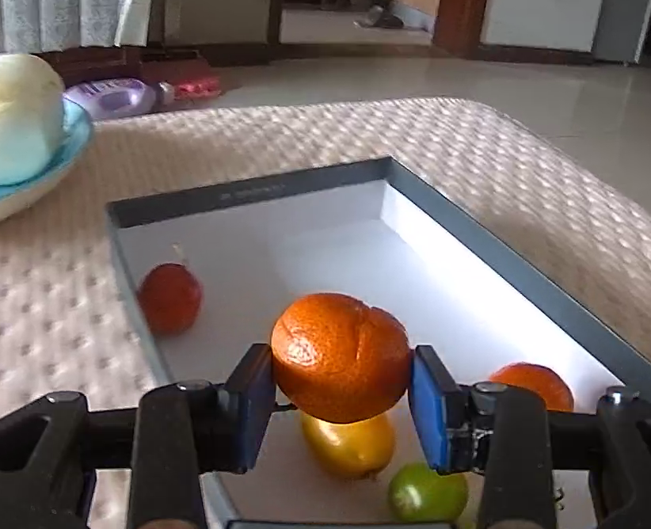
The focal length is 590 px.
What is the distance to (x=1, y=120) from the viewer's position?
31.4 cm

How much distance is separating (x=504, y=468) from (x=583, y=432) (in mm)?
25

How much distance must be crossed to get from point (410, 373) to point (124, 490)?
0.393ft

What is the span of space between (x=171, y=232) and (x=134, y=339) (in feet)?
0.206

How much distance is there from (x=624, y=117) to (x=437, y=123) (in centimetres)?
225.1

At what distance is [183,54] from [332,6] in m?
1.608

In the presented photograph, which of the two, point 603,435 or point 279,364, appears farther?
point 279,364

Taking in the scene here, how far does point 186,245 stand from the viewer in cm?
30.5

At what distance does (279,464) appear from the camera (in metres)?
0.218

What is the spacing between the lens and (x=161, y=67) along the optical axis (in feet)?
5.993

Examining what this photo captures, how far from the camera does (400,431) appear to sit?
0.236 m

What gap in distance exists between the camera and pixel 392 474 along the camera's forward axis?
0.217m

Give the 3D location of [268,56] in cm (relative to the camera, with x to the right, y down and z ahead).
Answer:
(-22.8, -80.6, 220.0)

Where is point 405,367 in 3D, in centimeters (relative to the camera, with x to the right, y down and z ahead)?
(1.9, 2.5, 14.2)

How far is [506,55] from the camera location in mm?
2690

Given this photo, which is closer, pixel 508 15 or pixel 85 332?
pixel 85 332

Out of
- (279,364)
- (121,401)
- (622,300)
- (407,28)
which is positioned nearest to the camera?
(279,364)

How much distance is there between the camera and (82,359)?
0.827 ft

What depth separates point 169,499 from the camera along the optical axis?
0.070 m

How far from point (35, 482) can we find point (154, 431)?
0.021 metres

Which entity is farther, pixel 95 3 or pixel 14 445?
pixel 95 3

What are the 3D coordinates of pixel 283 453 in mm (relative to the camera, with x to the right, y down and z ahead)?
(-17, 73, 222)

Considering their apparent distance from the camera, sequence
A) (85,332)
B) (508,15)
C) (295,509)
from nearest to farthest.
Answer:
(295,509) < (85,332) < (508,15)
